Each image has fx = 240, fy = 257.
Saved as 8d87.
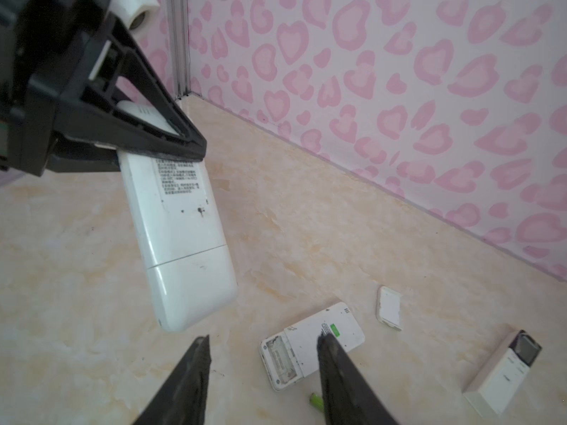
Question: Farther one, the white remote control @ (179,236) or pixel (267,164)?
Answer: pixel (267,164)

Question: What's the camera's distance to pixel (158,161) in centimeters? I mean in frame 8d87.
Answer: 13.6cm

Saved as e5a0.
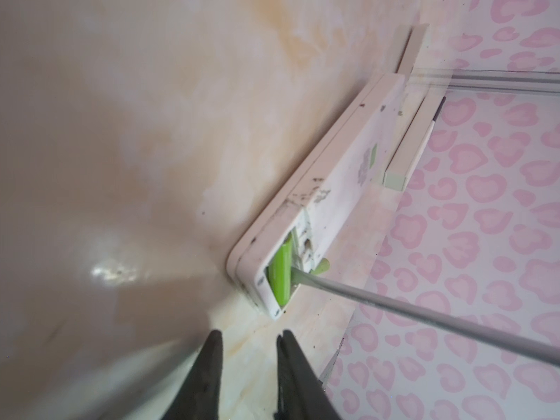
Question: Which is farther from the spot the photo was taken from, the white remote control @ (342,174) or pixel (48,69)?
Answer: the white remote control @ (342,174)

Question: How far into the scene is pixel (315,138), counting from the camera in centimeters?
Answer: 11.8cm

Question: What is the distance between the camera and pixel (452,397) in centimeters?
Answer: 63.2cm

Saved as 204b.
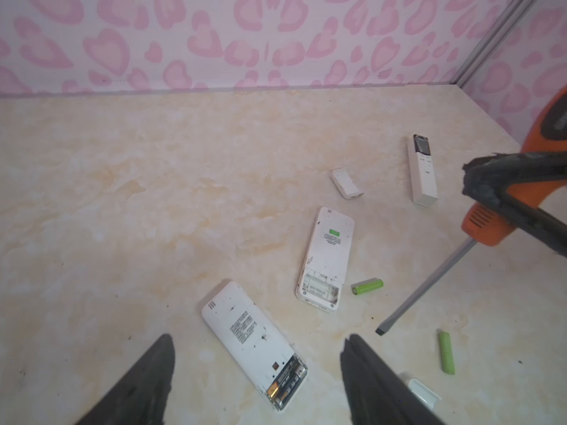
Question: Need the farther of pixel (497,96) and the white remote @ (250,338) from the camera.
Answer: pixel (497,96)

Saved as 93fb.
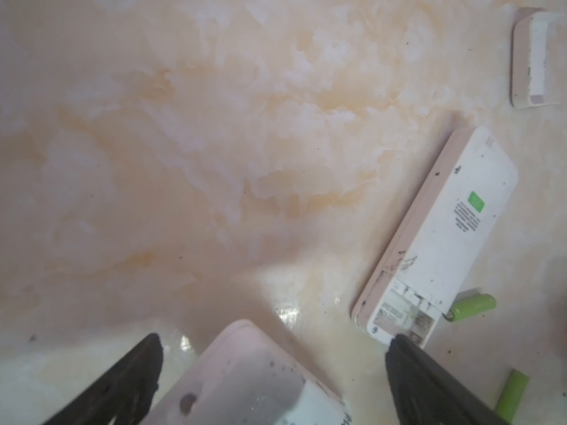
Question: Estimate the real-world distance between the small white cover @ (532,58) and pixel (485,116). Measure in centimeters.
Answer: 4.4cm

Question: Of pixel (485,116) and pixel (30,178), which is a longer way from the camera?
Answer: pixel (485,116)

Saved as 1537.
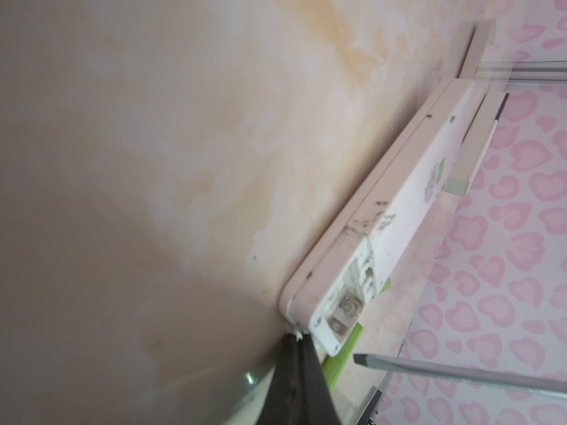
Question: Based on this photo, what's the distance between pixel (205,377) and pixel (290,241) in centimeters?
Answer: 4.2cm

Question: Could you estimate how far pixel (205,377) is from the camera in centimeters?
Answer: 6.7cm

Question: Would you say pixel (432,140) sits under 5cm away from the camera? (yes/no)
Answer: no

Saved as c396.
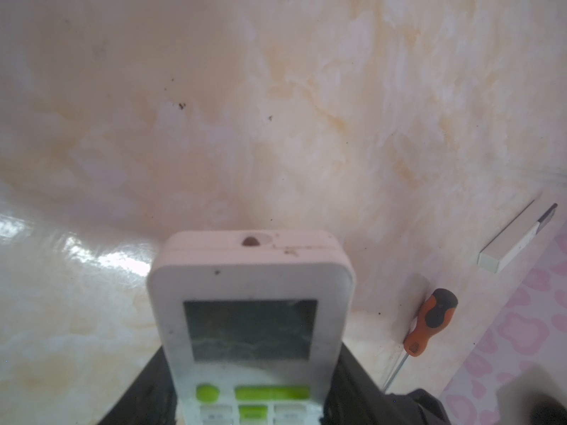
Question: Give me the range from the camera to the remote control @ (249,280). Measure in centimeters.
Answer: 5.9cm

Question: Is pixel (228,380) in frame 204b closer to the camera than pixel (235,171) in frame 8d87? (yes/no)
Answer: yes

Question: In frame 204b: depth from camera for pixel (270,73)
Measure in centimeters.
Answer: 55.0cm

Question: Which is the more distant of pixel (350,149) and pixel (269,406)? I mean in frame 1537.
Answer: pixel (350,149)

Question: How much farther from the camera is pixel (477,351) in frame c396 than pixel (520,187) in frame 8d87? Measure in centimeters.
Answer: 21.0cm

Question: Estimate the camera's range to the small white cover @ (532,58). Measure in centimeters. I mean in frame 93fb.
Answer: 16.8cm

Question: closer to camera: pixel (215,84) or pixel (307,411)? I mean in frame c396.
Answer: pixel (307,411)

